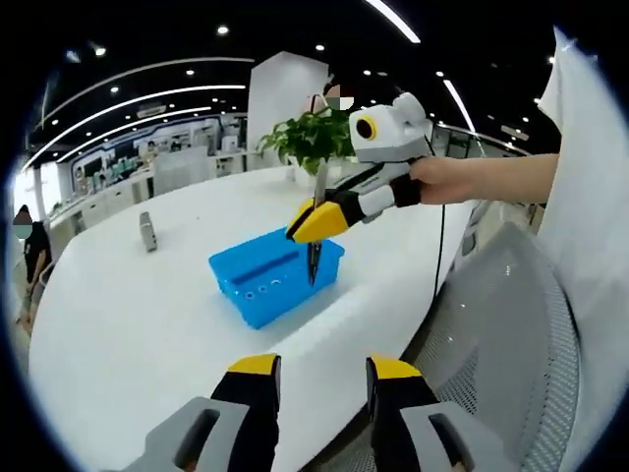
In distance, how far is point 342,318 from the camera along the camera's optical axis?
0.263m

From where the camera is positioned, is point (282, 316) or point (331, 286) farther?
point (331, 286)

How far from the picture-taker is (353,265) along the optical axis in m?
0.363

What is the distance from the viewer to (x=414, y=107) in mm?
161

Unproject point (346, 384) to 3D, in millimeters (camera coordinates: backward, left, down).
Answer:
(-182, -22, 134)

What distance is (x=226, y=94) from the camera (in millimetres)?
3310

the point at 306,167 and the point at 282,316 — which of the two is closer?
the point at 282,316

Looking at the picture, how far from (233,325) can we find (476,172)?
0.351 metres

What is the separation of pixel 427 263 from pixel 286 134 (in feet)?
2.106

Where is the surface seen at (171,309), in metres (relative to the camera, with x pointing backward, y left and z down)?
(-0.240, 0.230, 0.082)

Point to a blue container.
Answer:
[278,276]

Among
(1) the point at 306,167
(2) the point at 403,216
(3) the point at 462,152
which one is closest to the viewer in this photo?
(2) the point at 403,216

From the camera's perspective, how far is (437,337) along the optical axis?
0.235m

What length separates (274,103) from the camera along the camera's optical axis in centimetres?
239.7

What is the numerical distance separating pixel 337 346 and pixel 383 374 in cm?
15.3

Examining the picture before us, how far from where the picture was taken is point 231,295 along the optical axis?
9.38 inches

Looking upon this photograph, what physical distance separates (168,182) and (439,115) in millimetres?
5579

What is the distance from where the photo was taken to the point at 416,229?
0.519 meters
